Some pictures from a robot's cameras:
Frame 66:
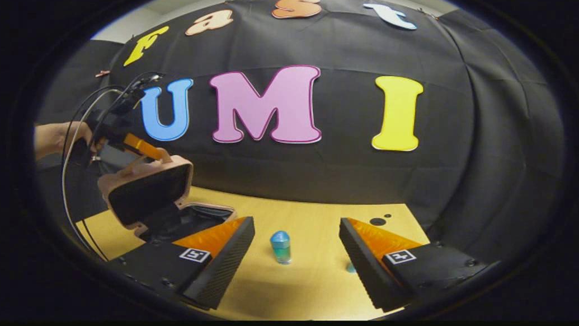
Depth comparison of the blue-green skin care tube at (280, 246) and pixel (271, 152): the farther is pixel (271, 152).
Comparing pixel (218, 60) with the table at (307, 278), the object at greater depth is pixel (218, 60).
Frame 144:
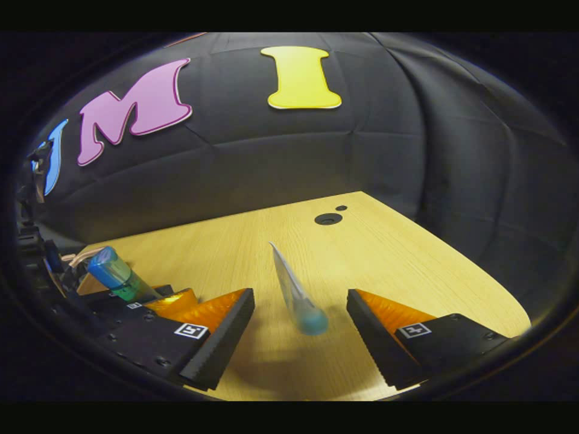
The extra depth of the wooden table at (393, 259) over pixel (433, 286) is 6.6 centimeters.
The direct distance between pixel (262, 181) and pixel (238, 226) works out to 13.4 centimeters.
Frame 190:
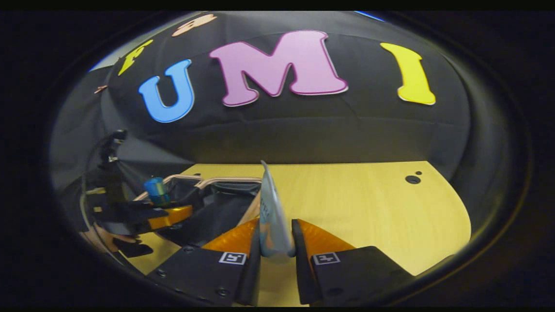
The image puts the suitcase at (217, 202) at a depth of 37.4 centimeters.
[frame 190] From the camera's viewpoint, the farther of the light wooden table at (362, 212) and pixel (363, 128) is pixel (363, 128).
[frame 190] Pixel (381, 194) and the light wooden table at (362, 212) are 9.5 centimeters apart.
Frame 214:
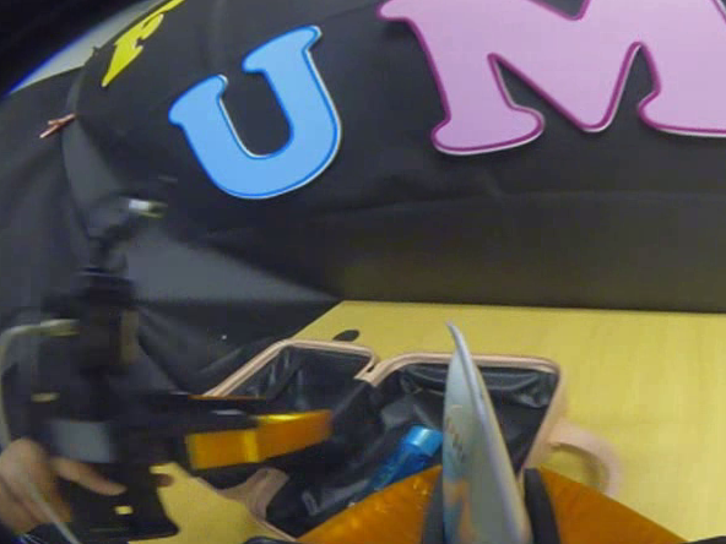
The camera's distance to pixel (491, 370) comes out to 35.2 centimeters.
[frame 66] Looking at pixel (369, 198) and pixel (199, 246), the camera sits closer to pixel (199, 246).
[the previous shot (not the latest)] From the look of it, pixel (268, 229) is 10.0 centimeters from the camera.
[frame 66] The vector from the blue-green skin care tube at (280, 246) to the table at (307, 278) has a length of 11.8 centimeters.
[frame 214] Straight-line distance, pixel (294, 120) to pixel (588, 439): 54.5 centimeters.
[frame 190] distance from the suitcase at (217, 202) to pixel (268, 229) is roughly 33.1 centimeters
